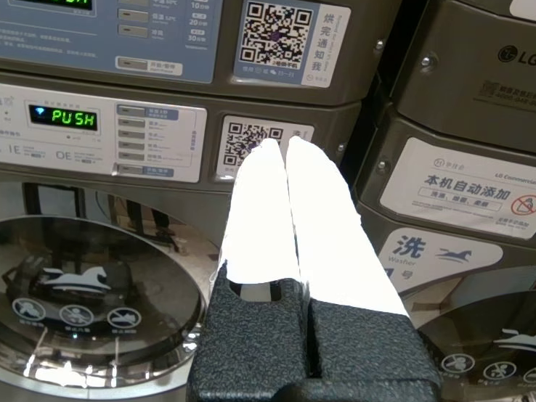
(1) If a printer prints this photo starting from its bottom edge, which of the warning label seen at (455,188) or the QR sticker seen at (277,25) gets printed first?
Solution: the warning label
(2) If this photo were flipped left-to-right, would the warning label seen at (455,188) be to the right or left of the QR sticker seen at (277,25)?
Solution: left
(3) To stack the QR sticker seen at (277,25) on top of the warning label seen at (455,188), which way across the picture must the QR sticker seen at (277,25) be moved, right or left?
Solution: right
